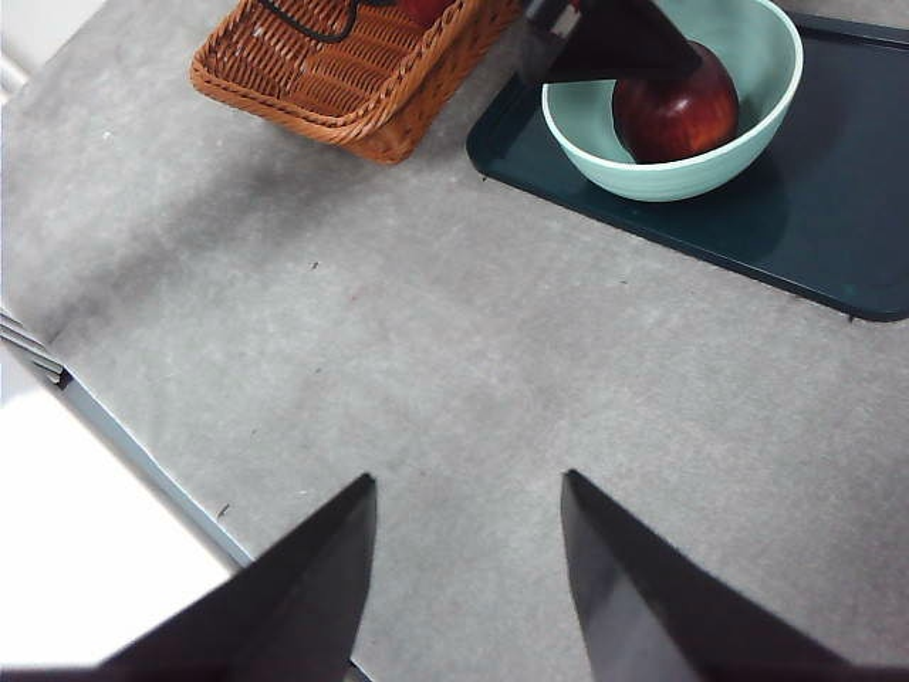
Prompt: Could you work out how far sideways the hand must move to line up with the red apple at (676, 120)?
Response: Right by 9.8 cm

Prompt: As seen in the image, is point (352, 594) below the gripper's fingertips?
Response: Yes

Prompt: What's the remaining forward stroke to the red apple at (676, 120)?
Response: 21.3 cm

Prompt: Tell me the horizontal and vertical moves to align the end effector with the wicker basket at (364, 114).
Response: Left by 5.9 cm, then up by 5.9 cm

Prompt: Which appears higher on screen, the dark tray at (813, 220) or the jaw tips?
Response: The dark tray at (813, 220)

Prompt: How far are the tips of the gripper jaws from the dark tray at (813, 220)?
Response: 26.5 cm

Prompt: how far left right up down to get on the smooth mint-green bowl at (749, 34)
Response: Right by 13.8 cm, then up by 9.7 cm

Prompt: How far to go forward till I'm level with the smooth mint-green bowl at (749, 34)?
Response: 24.3 cm

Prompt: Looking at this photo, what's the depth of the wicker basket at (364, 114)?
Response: 36.9 cm

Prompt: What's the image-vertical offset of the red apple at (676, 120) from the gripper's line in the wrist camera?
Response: Up by 5.9 cm

